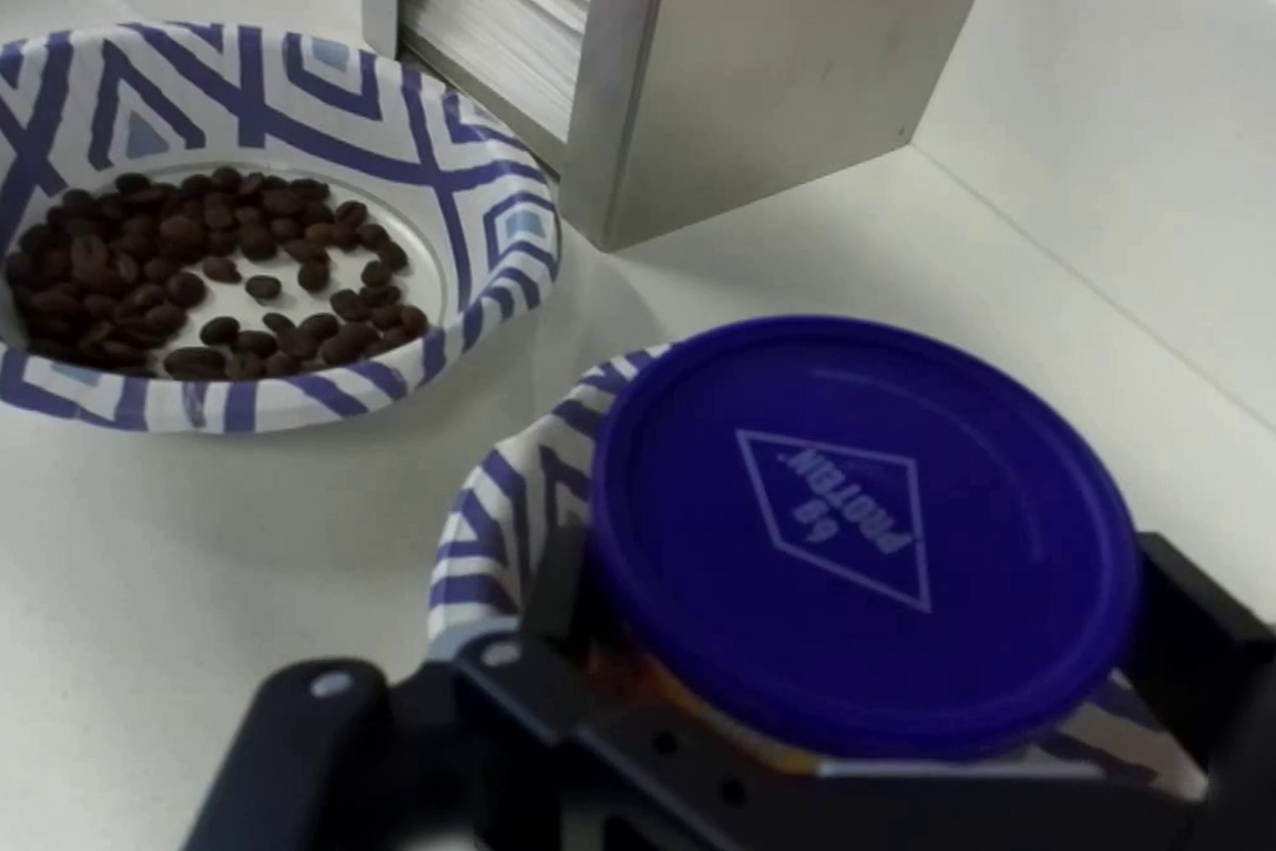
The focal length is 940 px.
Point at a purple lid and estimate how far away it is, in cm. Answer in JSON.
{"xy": [864, 551], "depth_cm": 14.4}
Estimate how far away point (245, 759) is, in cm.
9.4
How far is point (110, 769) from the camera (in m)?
0.162
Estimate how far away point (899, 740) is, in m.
0.120
